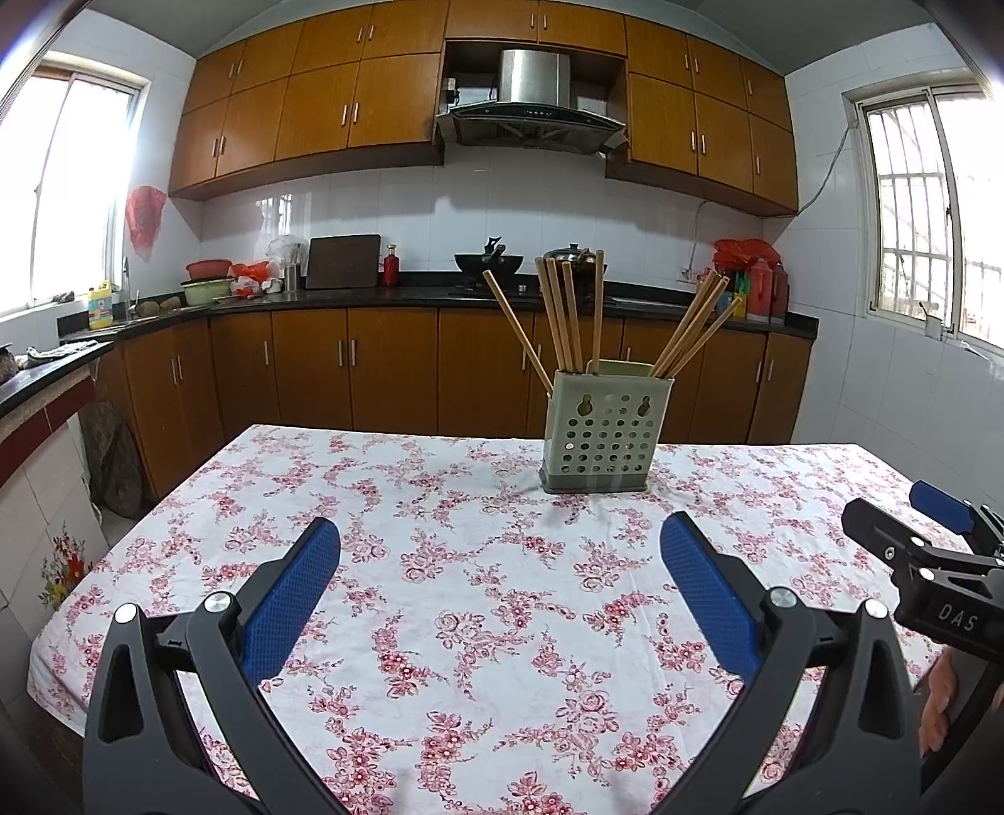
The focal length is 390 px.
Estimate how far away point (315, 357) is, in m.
1.50
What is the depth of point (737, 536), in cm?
34.2
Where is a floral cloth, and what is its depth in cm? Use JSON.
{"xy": [503, 646], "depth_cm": 23.0}
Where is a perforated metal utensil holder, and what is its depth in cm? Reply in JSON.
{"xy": [604, 420], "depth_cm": 40.1}
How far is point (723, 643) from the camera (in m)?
0.07
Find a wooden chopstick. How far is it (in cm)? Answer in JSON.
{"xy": [573, 310], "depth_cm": 33.4}
